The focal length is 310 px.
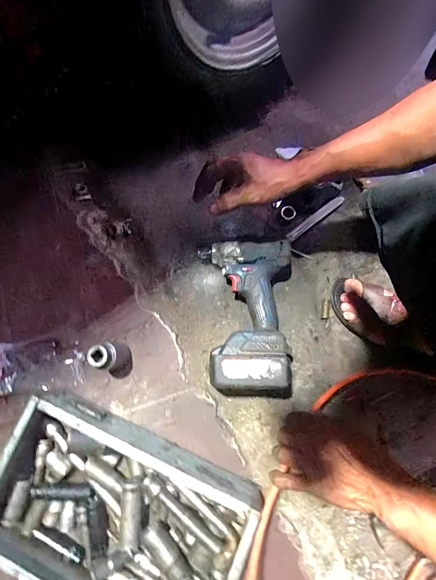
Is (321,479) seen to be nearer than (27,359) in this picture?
Yes

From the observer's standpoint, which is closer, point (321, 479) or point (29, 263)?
point (321, 479)

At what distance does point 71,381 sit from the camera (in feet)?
1.625

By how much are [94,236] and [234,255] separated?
255 mm

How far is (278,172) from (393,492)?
0.377 m

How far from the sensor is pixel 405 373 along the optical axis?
20.29 inches

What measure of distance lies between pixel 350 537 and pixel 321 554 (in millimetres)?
63

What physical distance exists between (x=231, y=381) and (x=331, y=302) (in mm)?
246

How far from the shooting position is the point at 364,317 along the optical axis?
0.527 meters

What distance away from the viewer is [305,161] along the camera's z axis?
39.4cm

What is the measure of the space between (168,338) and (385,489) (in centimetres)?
34.0

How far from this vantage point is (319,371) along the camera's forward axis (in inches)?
19.65

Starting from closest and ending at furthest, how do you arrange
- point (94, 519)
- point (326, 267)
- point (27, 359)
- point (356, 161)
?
point (356, 161) → point (94, 519) → point (27, 359) → point (326, 267)

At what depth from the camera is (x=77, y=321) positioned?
522 mm

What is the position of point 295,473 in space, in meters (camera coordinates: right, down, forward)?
(0.088, 0.209, 0.355)

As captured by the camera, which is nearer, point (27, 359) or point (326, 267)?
point (27, 359)

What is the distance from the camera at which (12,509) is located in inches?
17.31

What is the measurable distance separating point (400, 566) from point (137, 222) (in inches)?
27.23

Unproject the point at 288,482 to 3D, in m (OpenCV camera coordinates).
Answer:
(0.079, 0.216, 0.351)

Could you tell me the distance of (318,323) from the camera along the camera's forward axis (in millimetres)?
533

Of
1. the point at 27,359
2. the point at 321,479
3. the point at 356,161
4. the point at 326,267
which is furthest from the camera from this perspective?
the point at 326,267

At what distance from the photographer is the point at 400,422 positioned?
51.2cm

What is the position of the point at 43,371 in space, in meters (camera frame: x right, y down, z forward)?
(-0.279, 0.130, 0.500)
